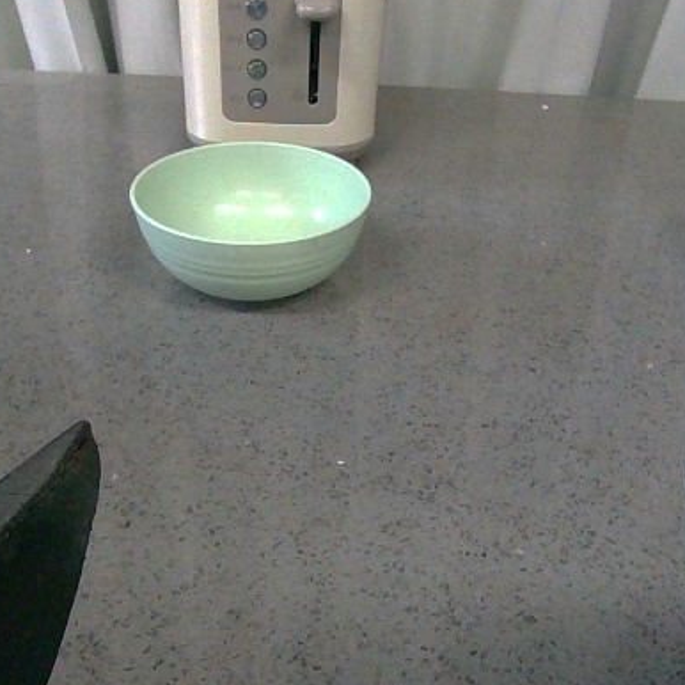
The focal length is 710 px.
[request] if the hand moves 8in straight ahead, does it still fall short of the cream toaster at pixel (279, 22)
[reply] yes
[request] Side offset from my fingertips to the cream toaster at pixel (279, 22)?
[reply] 37mm to the left
